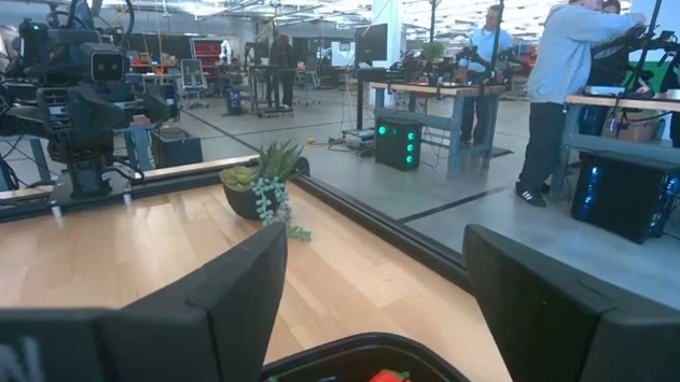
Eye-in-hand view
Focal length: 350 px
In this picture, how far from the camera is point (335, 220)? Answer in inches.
about 22.8 in
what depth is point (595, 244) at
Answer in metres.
about 2.138 m
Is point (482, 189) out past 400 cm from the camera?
no
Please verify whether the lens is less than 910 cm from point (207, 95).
yes
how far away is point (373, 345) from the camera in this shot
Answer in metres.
about 0.261 m
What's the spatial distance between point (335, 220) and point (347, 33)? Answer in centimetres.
about 429.3 cm
